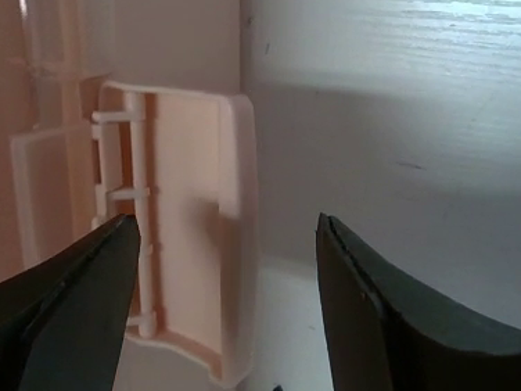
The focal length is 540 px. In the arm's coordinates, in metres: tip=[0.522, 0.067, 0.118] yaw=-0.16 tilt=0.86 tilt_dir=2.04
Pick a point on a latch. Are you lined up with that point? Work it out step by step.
Latch: pixel (178, 228)
Where the gripper would land if it went straight down: (230, 224)
Gap right in the image ≈ -0.020 m
Gap up in the image ≈ -0.005 m
Image right, in the arm's axes = (cos(yaw), sin(yaw)) = (cos(-0.16), sin(-0.16)) = (0.987, -0.159)
Image up, in the arm's axes = (-sin(yaw), cos(yaw)) = (0.159, 0.987)
Move = gap right × image right + gap up × image up = -0.020 × (0.987, -0.159) + (-0.005) × (0.159, 0.987) = (-0.021, -0.002) m
Goal = tip + move = (0.522, 0.067) + (-0.021, -0.002) = (0.501, 0.065) m
Length of the move = √((-0.021)² + (-0.002)²) = 0.021 m
Lined up (within 0.02 m)? 0.021 ≥ 0.02, so no
